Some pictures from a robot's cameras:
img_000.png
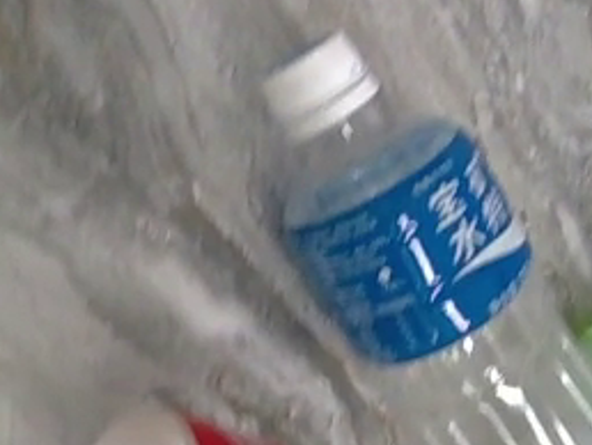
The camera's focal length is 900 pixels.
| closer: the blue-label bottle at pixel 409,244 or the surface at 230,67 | the blue-label bottle at pixel 409,244 |
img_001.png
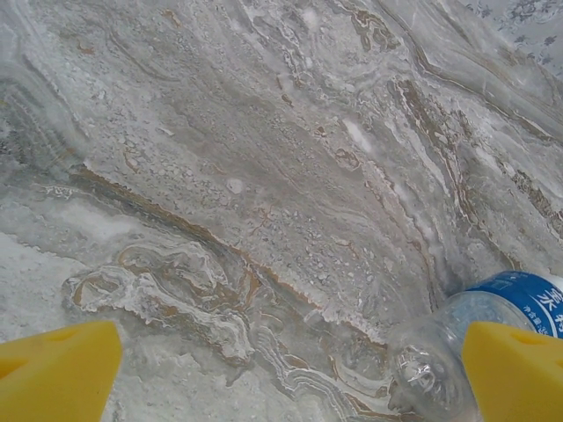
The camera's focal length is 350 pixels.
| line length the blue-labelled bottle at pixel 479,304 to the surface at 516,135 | 9.7 inches |
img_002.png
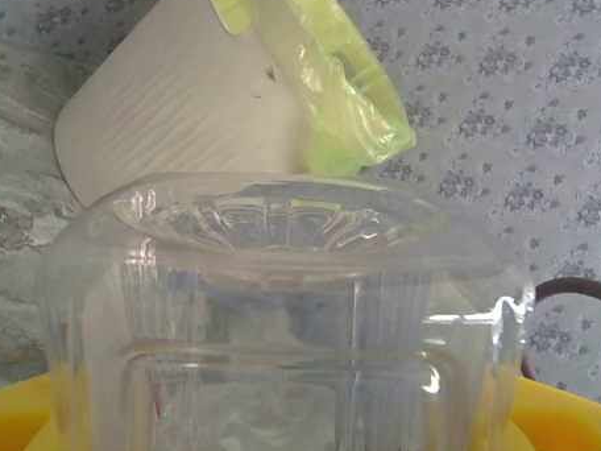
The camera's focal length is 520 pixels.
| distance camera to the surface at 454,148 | 28.3 inches |
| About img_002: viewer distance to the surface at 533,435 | 2.8 inches |
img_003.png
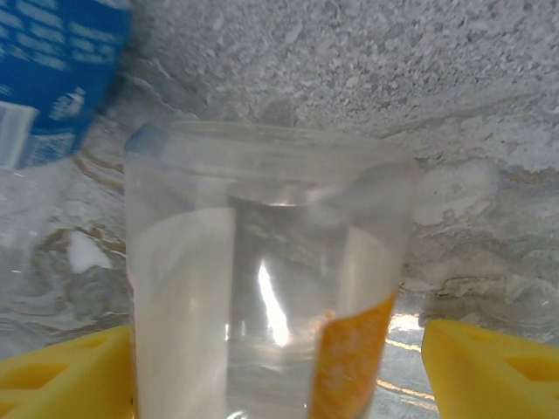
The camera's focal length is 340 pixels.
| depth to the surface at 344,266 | 3.8 inches |
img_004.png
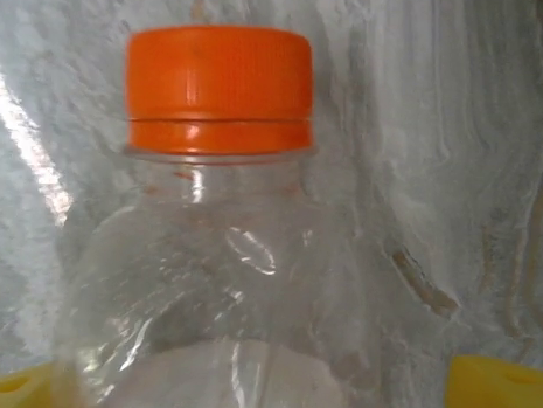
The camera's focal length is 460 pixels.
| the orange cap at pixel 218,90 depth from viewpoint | 2.6 inches |
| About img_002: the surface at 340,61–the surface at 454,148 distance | 8.2 inches |
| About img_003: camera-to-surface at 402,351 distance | 4.1 inches |
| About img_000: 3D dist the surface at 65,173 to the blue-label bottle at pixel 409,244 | 3.8 inches |
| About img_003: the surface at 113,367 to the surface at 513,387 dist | 3.2 inches |
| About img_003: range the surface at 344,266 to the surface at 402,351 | 1.4 inches |
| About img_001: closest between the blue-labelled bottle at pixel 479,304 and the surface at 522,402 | the surface at 522,402 |
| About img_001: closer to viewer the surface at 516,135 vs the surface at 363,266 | the surface at 363,266 |
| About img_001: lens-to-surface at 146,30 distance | 8.9 inches |
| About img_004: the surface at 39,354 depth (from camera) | 4.5 inches |
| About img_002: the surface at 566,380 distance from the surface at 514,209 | 8.5 inches |
